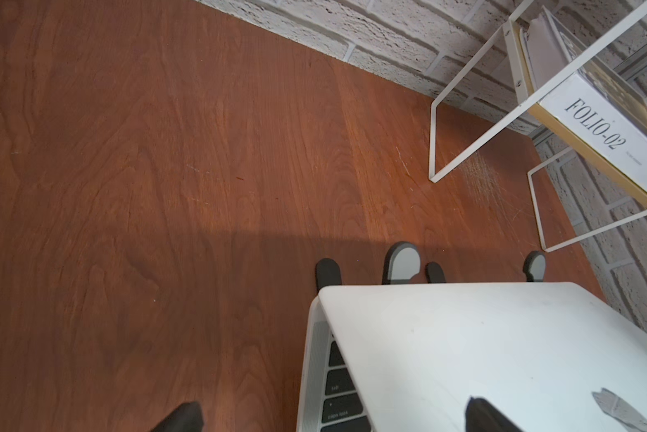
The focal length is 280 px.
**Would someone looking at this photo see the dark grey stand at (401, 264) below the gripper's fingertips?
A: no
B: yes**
A

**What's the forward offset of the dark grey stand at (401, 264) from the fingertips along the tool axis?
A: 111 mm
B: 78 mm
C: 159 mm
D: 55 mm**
A

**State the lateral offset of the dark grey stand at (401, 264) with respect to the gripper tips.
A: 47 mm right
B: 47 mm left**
A

